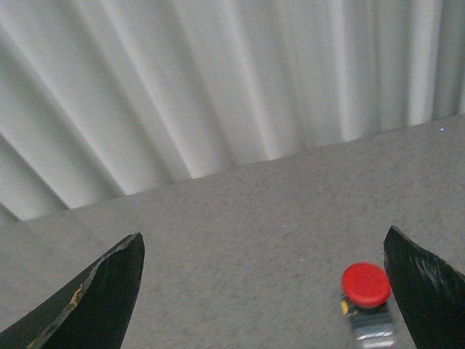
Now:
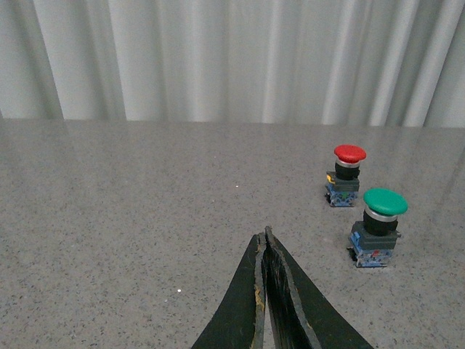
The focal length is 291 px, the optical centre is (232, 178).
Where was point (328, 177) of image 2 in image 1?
[345, 305]
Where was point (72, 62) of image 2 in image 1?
[53, 156]
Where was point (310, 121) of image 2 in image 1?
[328, 140]
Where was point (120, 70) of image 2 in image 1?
[99, 151]
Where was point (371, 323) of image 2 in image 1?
out of view
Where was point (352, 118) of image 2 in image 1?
[382, 120]
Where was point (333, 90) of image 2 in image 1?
[347, 99]
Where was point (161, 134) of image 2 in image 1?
[159, 212]
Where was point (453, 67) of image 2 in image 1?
out of view
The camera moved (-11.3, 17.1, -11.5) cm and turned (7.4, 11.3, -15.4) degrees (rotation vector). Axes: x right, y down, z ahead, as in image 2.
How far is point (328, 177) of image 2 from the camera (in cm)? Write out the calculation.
In image 1: (345, 305)
Lens distortion: small
Without the rotation = (345, 305) rotated by (-7.4, -11.3, 15.4) degrees = (246, 365)
Disparity in y = 365 − 177 = 188 px
Pixels from centre = 365 − 178 = 187 px
Depth = (focal length × move down − pixels from centre × move ahead) ÷ disparity = (291 × 17.1 − 187 × (-11.5)) ÷ 188 = (4976.1 − (-2150.5)) ÷ 188 = 7126.6 ÷ 188 = 37.9 cm
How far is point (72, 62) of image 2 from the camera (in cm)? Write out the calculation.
In image 1: (53, 156)
Lens distortion: small
Without the rotation = (53, 156) rotated by (-7.4, -11.3, 15.4) degrees = (-25, 131)
Disparity in x = -25 − 72 = -97 px
Pixels from centre = -25 − 232 = -257 px
Depth = (focal length × move right − pixels from centre × move ahead) ÷ disparity = (291 × (-11.3) − (-257) × (-11.5)) ÷ (-97) = (-3288.3 − 2955.5) ÷ (-97) = -6243.8 ÷ (-97) = 64.4 cm
